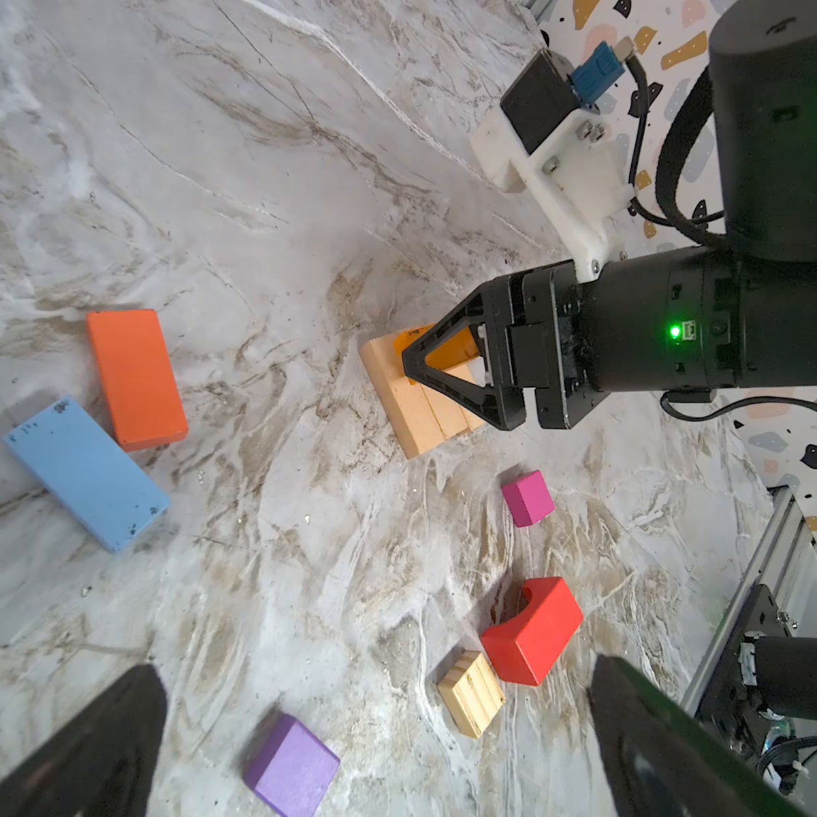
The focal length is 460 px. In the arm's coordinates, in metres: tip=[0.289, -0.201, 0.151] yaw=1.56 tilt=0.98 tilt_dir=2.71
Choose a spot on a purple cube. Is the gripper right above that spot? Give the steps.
Purple cube: at (295, 767)
Spot straight below the gripper: (211, 663)
Offset right in the picture ~ 0.037 m
Offset up in the picture ~ -0.039 m
Picture right, in the arm's axes = (cos(yaw), sin(yaw)) = (cos(1.56), sin(1.56)) = (0.011, 1.000)
Picture up, in the arm's axes = (-sin(yaw), cos(yaw)) = (-1.000, 0.011)
Move = offset right * picture right + offset up * picture up = 0.037 * (0.011, 1.000) + (-0.039) * (-1.000, 0.011) = (0.039, 0.037) m
Goal = tip + move = (0.289, -0.201) + (0.039, 0.037) = (0.328, -0.164) m
Length of the move = sqrt(0.039**2 + 0.037**2) = 0.054 m
Lined up (within 0.02 m)? 0.054 >= 0.02, so no
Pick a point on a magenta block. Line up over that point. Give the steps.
Magenta block: at (526, 495)
Spot straight below the gripper: (211, 663)
Offset right in the picture ~ 0.200 m
Offset up in the picture ~ 0.095 m
Picture right, in the arm's axes = (cos(yaw), sin(yaw)) = (cos(1.56), sin(1.56)) = (0.011, 1.000)
Picture up, in the arm's axes = (-sin(yaw), cos(yaw)) = (-1.000, 0.011)
Move = offset right * picture right + offset up * picture up = 0.200 * (0.011, 1.000) + 0.095 * (-1.000, 0.011) = (-0.093, 0.201) m
Goal = tip + move = (0.289, -0.201) + (-0.093, 0.201) = (0.196, 0.000) m
Length of the move = sqrt((-0.093)**2 + 0.201**2) = 0.221 m
Lined up to begin with (within 0.02 m)? 0.221 >= 0.02, so no
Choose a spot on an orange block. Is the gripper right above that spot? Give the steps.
Orange block: at (150, 421)
Spot straight below the gripper: (211, 663)
Offset right in the picture ~ -0.044 m
Offset up in the picture ~ 0.096 m
Picture right, in the arm's axes = (cos(yaw), sin(yaw)) = (cos(1.56), sin(1.56)) = (0.011, 1.000)
Picture up, in the arm's axes = (-sin(yaw), cos(yaw)) = (-1.000, 0.011)
Move = offset right * picture right + offset up * picture up = -0.044 * (0.011, 1.000) + 0.096 * (-1.000, 0.011) = (-0.096, -0.043) m
Goal = tip + move = (0.289, -0.201) + (-0.096, -0.043) = (0.193, -0.244) m
Length of the move = sqrt((-0.096)**2 + (-0.043)**2) = 0.105 m
Lined up (within 0.02 m)? 0.105 >= 0.02, so no
